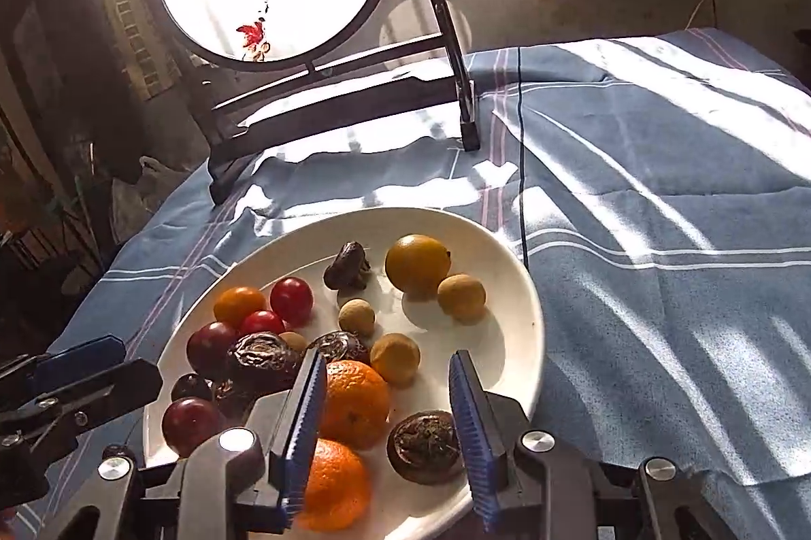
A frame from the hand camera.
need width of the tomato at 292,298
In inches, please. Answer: 1.3 inches
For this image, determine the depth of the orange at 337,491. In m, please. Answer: 0.156 meters
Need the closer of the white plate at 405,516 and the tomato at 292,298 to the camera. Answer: the white plate
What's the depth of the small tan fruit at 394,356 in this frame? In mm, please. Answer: 216 millimeters
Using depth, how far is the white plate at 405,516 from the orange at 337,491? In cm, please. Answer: 3.5 centimeters
